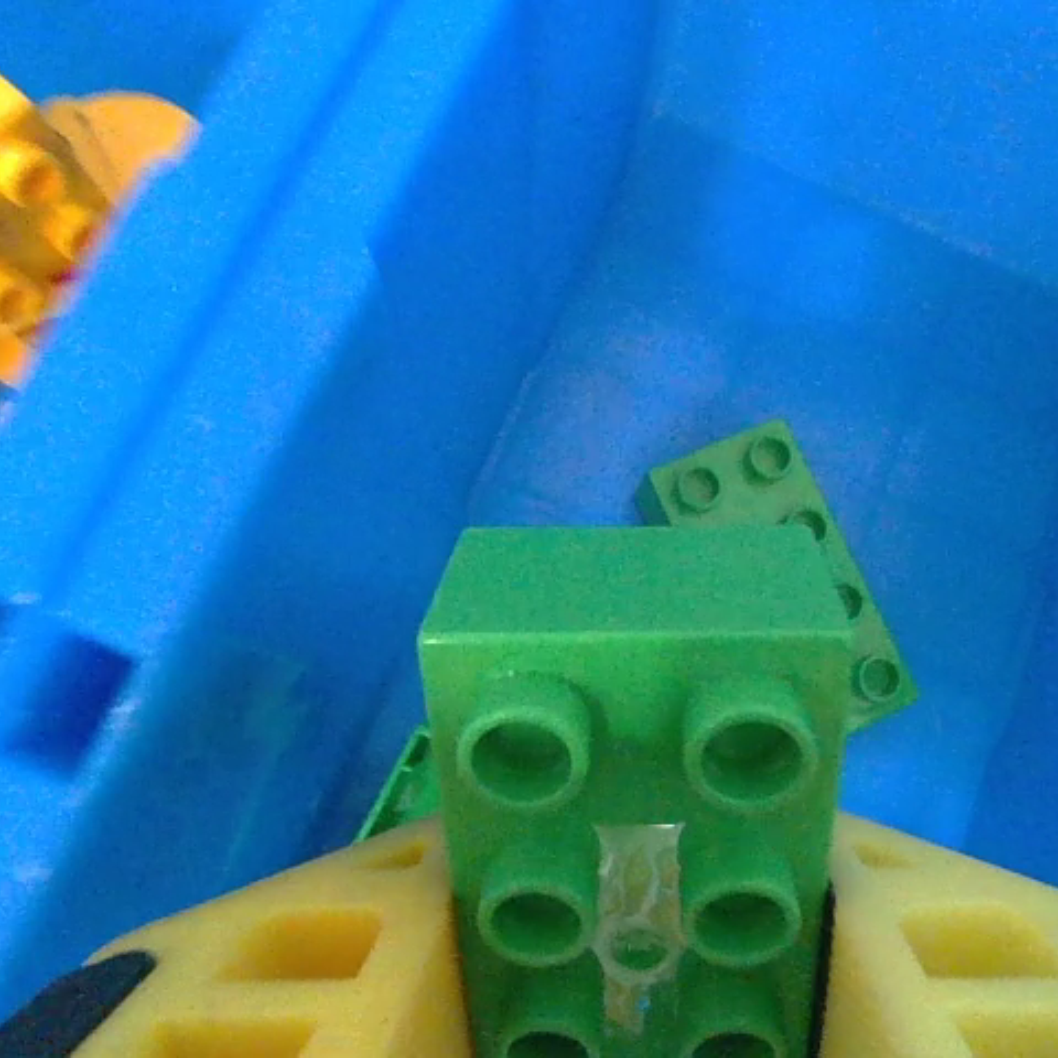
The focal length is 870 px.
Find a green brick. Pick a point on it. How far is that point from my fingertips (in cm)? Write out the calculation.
Where the fingertips would meet: at (638, 858), depth ≈ 9.3 cm
Green brick: at (638, 684), depth ≈ 6.5 cm
Forward = object depth - fingertip depth = 6.5 - 9.3 = -2.8 cm
Right of the fingertips ≈ 0.0 cm
Down from the fingertips ≈ -2.4 cm
Straight-line distance = √(forward² + right² + down²) = √((-2.8)² + 0.0² + (-2.4)²) = 3.7 cm
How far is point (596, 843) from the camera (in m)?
0.070
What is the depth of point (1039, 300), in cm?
21.0
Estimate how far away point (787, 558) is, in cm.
7.4
